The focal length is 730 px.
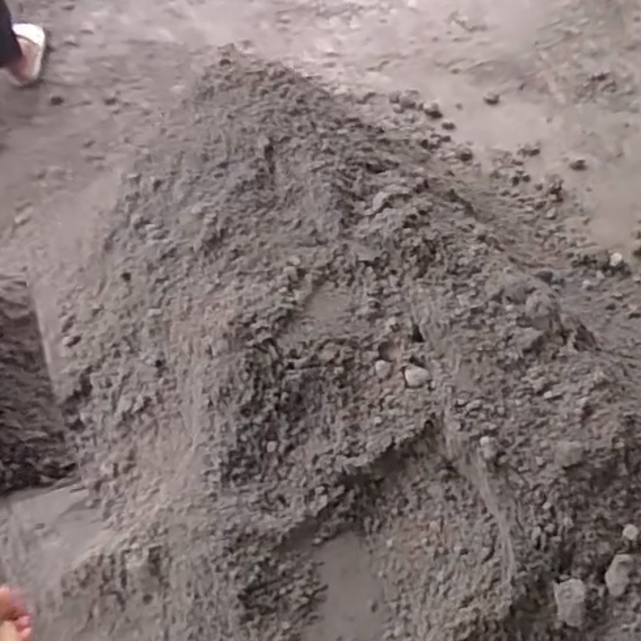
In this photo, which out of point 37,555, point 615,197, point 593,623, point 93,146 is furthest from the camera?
point 93,146

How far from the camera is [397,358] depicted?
1329 mm

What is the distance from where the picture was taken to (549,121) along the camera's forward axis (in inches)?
80.73

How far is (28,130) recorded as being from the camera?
6.915ft

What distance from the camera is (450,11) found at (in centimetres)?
244.0

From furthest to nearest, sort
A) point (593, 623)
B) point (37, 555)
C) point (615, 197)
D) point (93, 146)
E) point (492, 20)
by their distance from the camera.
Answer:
point (492, 20) > point (93, 146) > point (615, 197) > point (37, 555) > point (593, 623)

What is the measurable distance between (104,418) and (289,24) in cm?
149.8

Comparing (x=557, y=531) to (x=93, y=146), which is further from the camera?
(x=93, y=146)

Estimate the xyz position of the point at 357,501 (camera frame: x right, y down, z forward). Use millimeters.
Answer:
(75, 325, 1307)

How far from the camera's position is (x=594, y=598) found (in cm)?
119.5

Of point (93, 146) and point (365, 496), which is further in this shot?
point (93, 146)

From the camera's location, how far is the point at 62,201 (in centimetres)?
195.8

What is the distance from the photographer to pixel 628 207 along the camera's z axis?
184.0cm

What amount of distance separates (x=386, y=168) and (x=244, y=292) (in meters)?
0.389

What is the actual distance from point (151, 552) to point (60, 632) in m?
0.218

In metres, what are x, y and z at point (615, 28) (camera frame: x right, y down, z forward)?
(0.970, -0.955, 2.269)

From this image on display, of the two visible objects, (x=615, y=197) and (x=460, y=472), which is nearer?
(x=460, y=472)

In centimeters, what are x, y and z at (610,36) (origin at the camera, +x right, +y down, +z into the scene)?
(94.9, -92.6, 226.3)

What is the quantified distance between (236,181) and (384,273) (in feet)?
1.064

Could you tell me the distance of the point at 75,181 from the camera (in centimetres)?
200.2

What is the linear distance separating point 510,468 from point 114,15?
1.864 m

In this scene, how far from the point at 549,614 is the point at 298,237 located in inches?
31.81

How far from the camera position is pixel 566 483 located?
1230mm
